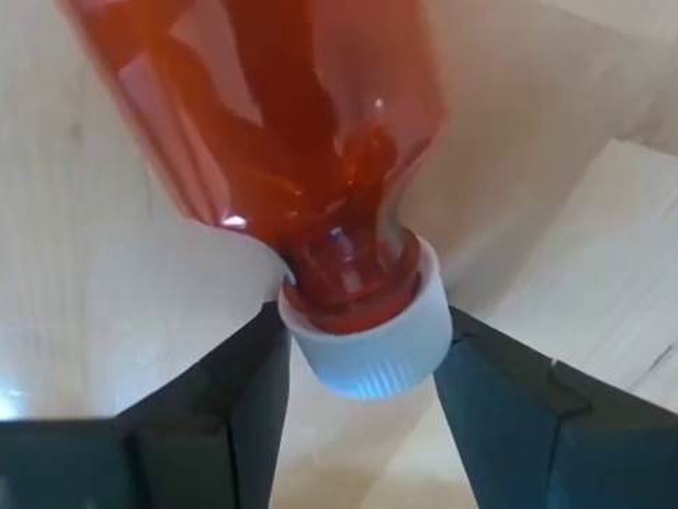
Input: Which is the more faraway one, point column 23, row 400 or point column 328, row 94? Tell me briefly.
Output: Point column 23, row 400 sits farther back.
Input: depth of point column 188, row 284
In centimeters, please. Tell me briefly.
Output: Point column 188, row 284 sits about 9.8 centimeters away.
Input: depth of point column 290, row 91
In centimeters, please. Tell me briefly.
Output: Roughly 6.9 centimeters from the viewpoint.
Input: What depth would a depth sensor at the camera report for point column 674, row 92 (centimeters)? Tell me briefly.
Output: It's 7.9 centimeters away.
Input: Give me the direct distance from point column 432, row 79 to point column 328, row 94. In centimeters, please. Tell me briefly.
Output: roughly 1.9 centimeters
